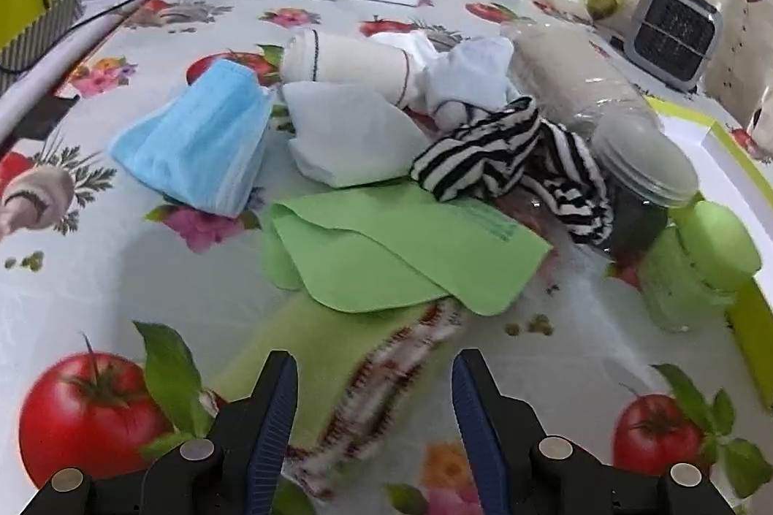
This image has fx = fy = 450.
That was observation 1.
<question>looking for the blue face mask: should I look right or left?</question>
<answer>left</answer>
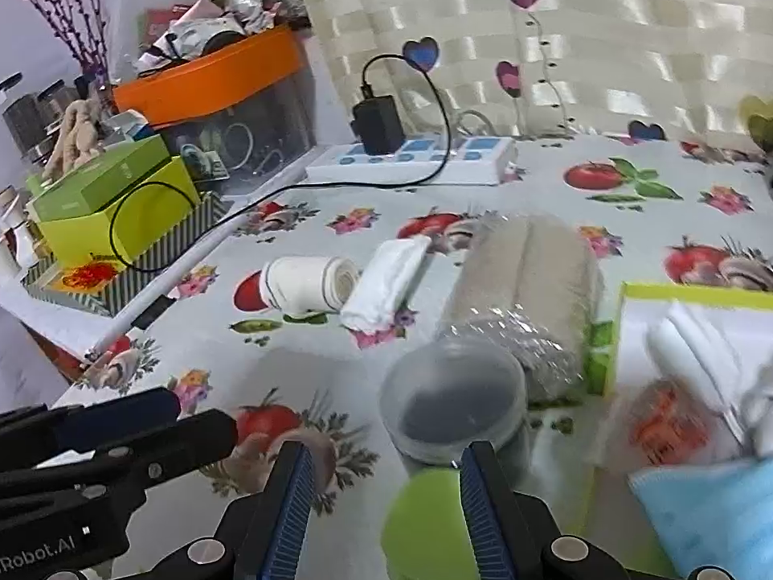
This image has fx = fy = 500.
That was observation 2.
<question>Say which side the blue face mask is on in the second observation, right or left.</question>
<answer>right</answer>
